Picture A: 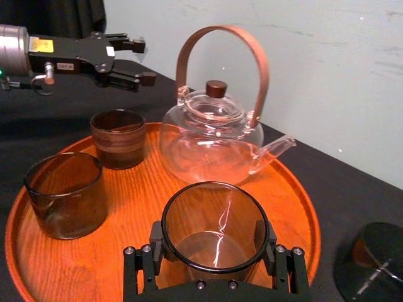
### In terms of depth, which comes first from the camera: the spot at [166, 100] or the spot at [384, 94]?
The spot at [384, 94], I think.

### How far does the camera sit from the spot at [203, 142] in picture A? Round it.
That's 30 cm.

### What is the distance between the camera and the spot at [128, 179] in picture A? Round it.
Approximately 33 cm.

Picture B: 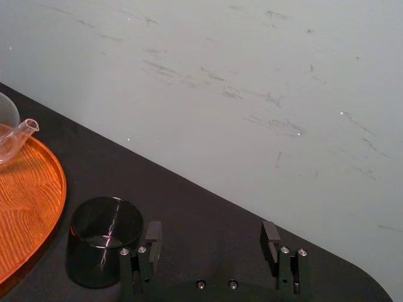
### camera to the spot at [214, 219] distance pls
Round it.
That's 38 cm.

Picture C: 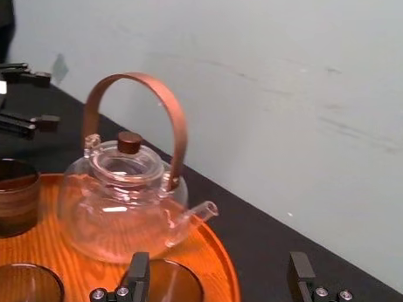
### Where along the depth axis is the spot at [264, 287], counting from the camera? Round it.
About 37 cm from the camera.

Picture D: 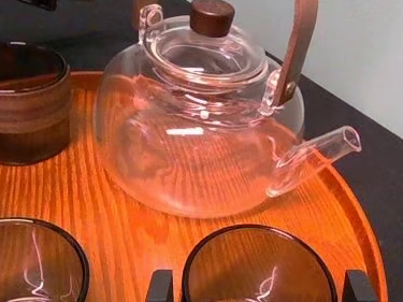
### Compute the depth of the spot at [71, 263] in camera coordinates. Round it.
19 cm or so.

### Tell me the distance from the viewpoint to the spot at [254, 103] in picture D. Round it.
The spot at [254, 103] in picture D sits about 25 cm away.

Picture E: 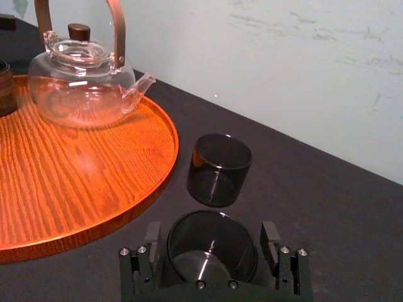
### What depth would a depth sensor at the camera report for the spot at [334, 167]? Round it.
Its depth is about 39 cm.

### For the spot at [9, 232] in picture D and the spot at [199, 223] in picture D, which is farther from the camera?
the spot at [199, 223] in picture D

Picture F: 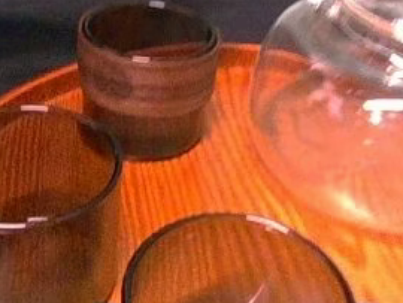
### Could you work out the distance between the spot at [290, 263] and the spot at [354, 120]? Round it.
Close to 9 cm.

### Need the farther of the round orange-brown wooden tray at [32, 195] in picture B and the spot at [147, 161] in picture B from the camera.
The spot at [147, 161] in picture B is the more distant one.

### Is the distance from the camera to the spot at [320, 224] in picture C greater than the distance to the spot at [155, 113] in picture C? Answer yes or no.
No.

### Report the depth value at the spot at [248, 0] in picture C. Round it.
48 cm, roughly.

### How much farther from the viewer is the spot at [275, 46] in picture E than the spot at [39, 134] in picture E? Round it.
Approximately 9 cm.

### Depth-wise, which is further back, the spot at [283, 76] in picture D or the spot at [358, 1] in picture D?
The spot at [358, 1] in picture D is the farther one.

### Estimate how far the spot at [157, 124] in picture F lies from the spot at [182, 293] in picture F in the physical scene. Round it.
Straight line: 12 cm.

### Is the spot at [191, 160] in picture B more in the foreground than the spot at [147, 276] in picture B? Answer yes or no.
No.

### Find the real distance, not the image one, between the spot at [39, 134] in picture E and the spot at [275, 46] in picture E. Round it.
approx 38 cm

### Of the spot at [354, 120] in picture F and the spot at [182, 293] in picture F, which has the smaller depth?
I'd say the spot at [182, 293] in picture F.

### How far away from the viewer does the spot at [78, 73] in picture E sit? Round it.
The spot at [78, 73] in picture E sits about 31 cm away.

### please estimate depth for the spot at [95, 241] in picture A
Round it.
Roughly 24 cm.

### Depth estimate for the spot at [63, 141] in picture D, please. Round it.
The camera is 32 cm from the spot at [63, 141] in picture D.

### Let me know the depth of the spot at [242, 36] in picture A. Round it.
25 cm or so.

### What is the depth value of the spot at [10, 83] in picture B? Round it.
Its depth is about 51 cm.

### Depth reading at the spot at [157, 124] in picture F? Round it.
Its depth is about 29 cm.

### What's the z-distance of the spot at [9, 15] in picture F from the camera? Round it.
Estimated at 44 cm.

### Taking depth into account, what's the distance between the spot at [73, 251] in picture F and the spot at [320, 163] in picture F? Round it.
Estimated: 12 cm.

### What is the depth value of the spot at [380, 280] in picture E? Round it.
That's 24 cm.

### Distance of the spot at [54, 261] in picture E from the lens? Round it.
Close to 20 cm.

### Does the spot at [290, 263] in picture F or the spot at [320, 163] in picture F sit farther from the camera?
The spot at [320, 163] in picture F is deeper.

